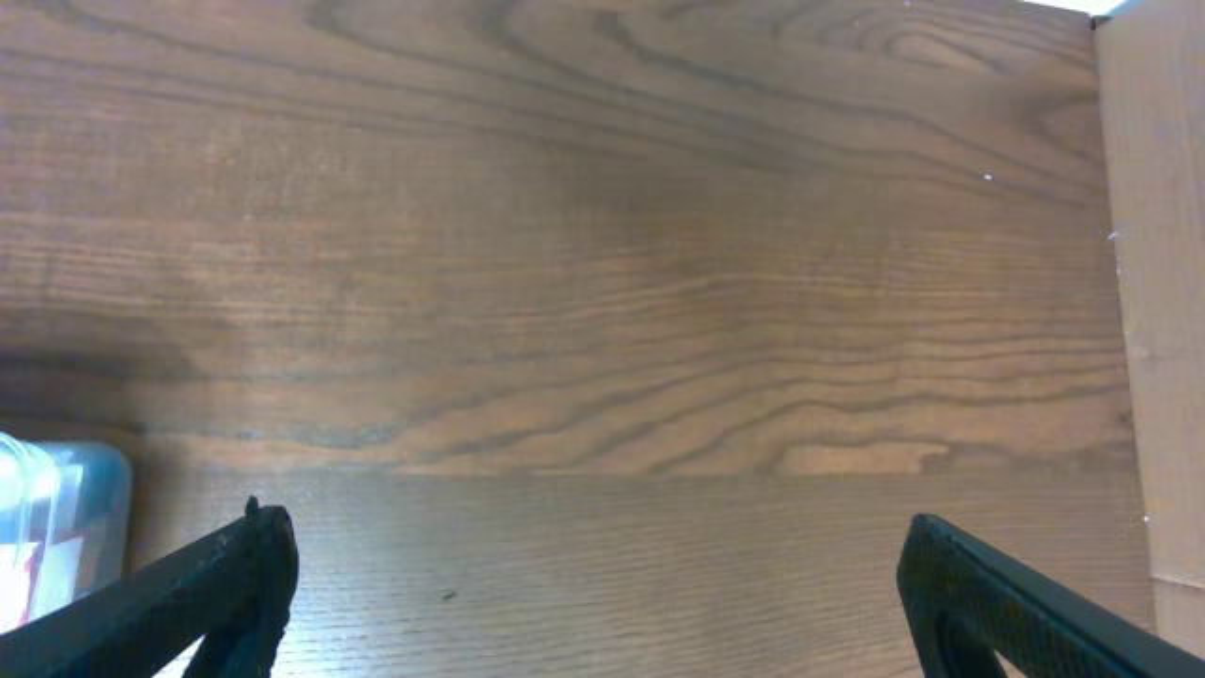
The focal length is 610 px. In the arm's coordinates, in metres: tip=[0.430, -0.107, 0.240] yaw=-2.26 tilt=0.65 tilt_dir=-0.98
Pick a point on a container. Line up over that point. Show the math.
Container: at (64, 479)
Going straight down, the gripper lands at: (502, 482)
Offset right in the image ≈ -0.178 m
Offset up in the image ≈ 0.005 m
Image right, in the arm's axes = (cos(yaw), sin(yaw)) = (cos(-2.26), sin(-2.26)) = (-0.636, -0.772)
Image up, in the arm's axes = (-sin(yaw), cos(yaw)) = (0.772, -0.636)
Move = offset right · image right + offset up · image up = -0.178 · (-0.636, -0.772) + 0.005 · (0.772, -0.636) = (0.117, 0.134) m
Target = tip + move = (0.430, -0.107) + (0.117, 0.134) = (0.547, 0.027) m
Length of the move = √(0.117² + 0.134²) = 0.178 m
Lined up already (within 0.02 m)? 0.178 ≥ 0.02, so no
